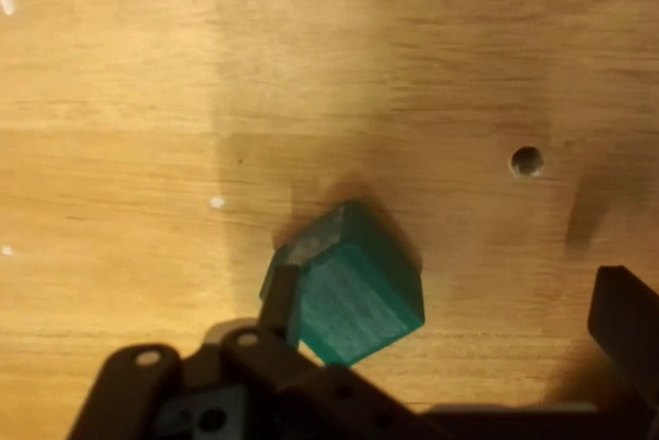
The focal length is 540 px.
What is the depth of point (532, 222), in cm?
18.2
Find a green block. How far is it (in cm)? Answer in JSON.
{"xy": [355, 303], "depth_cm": 16.7}
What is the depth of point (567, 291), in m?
0.19
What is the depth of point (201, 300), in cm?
20.3
